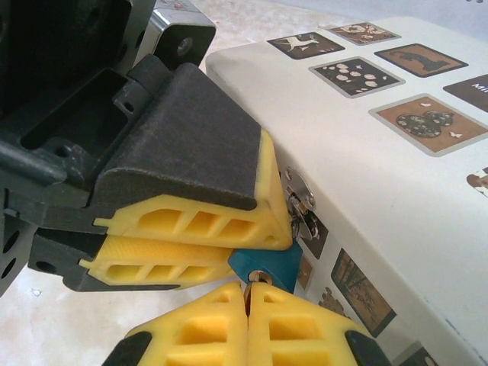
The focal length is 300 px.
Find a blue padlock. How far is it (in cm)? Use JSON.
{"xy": [268, 263], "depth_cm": 9.9}
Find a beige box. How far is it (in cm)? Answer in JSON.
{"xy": [366, 152], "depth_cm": 12.0}
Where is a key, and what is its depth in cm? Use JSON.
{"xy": [257, 277], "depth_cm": 9.9}
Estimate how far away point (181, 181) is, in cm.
6.6
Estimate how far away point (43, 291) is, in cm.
17.9
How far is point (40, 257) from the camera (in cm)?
8.3
